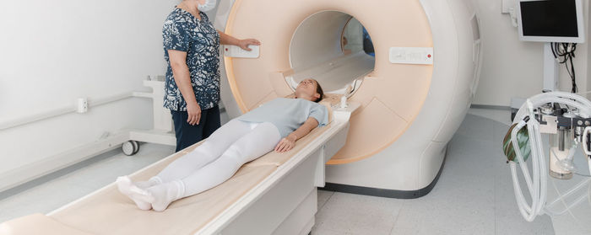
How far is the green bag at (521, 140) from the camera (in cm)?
133.4
